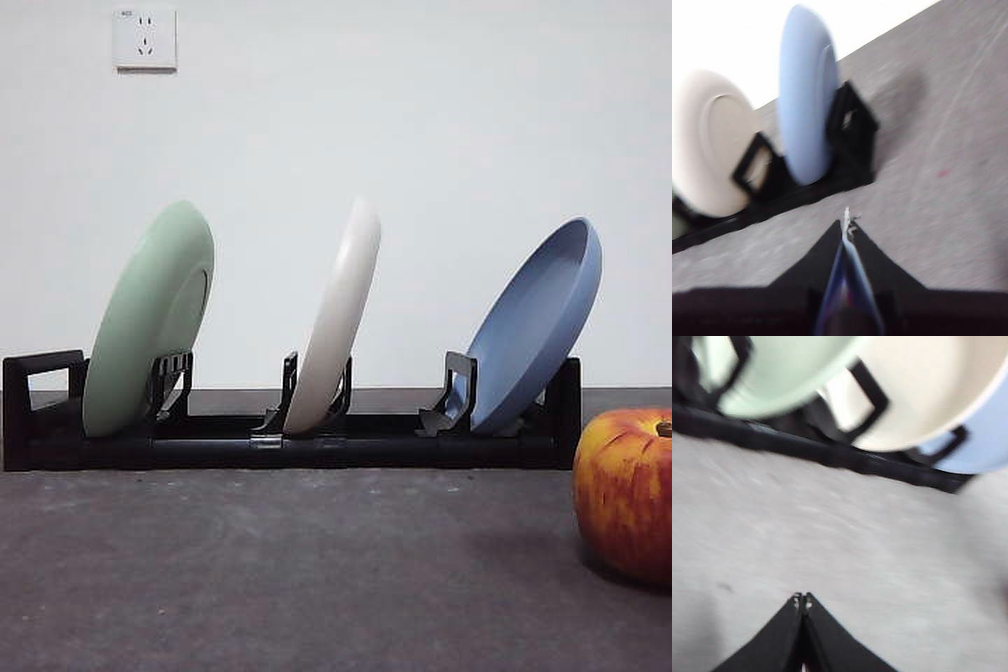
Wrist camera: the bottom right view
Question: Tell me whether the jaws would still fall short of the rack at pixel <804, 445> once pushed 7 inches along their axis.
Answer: yes

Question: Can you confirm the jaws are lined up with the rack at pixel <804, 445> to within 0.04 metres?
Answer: yes

